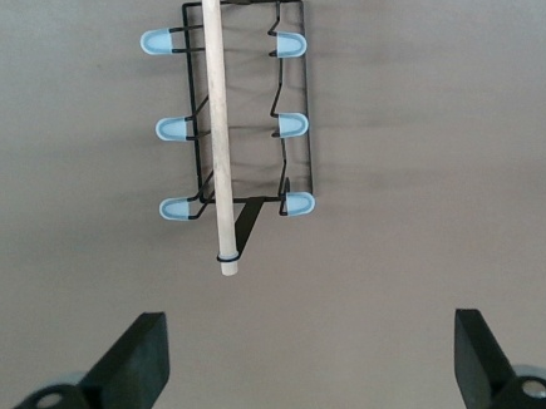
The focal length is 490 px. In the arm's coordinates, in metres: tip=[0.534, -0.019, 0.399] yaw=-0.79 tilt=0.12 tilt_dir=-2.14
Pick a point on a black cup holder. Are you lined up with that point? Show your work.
Black cup holder: pixel (241, 124)
Where the gripper would land: (325, 118)
Gap right in the image ≈ -0.097 m
Gap up in the image ≈ -0.005 m
Image right, in the arm's axes = (cos(yaw), sin(yaw)) = (cos(-0.79), sin(-0.79)) = (0.704, -0.710)
Image up, in the arm's axes = (-sin(yaw), cos(yaw)) = (0.710, 0.704)
Move = gap right × image right + gap up × image up = -0.097 × (0.704, -0.710) + (-0.005) × (0.710, 0.704) = (-0.072, 0.065) m
Target = tip + move = (0.534, -0.019) + (-0.072, 0.065) = (0.462, 0.046) m
Length of the move = √((-0.072)² + 0.065²) = 0.097 m
Lined up (within 0.02 m)? 0.097 ≥ 0.02, so no
